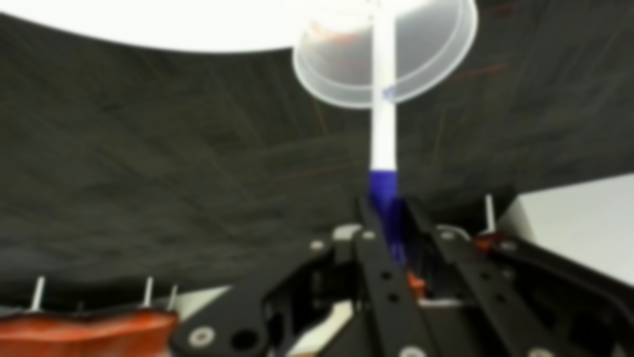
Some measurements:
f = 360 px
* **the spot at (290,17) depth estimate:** 0.29 m.
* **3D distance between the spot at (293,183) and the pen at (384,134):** 2.24 m.
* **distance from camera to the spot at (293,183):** 2.39 m.
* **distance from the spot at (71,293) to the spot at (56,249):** 1.88 m.
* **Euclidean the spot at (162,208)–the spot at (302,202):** 0.97 m.
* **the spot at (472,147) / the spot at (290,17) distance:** 2.19 m.
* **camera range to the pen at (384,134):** 0.16 m.
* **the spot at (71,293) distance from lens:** 4.40 m.
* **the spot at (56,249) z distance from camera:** 2.96 m.
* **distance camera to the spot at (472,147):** 2.25 m.
